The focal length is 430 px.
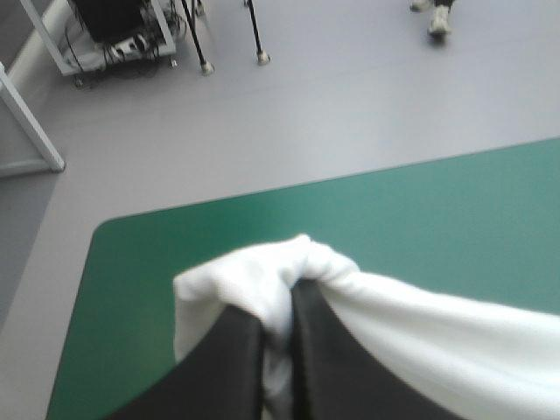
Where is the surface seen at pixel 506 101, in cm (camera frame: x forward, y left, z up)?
(228.3, -120.0, 45.8)

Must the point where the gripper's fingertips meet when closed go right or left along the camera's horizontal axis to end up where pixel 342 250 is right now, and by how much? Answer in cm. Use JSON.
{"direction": "right", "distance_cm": 9.5}

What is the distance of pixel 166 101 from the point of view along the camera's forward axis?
2821 mm

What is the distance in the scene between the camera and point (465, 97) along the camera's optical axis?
7.748 feet

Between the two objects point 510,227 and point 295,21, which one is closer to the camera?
point 510,227

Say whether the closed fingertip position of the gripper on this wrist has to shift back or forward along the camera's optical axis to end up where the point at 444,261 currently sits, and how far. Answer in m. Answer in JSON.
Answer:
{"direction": "forward", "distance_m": 0.475}

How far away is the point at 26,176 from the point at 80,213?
0.560 metres

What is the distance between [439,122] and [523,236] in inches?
69.71

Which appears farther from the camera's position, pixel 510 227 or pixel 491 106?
pixel 491 106

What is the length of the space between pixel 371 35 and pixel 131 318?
2.829 metres

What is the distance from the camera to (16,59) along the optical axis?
10.067ft

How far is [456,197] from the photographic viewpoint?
67.1 cm

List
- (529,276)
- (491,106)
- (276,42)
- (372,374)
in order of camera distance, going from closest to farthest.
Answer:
1. (372,374)
2. (529,276)
3. (491,106)
4. (276,42)

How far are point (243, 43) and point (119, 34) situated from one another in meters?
0.886

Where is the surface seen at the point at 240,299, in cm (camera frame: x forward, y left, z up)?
(9.7, 0.8, -2.5)

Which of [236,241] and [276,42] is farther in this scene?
[276,42]

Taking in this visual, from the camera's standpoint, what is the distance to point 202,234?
2.307 ft

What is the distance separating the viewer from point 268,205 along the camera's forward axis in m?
0.726

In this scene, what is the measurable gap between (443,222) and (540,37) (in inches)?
102.39

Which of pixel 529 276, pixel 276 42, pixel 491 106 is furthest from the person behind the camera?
pixel 276 42

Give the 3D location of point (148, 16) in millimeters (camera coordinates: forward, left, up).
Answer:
(3123, 917, 1236)

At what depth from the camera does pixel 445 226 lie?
63.5 cm

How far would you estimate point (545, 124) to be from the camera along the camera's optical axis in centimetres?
211.4

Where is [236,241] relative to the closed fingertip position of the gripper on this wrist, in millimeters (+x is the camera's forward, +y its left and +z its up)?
(560, 64, -53)

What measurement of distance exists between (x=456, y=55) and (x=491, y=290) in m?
2.449

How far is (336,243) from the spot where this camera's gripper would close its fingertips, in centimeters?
53.5

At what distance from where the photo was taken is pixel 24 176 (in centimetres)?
246.5
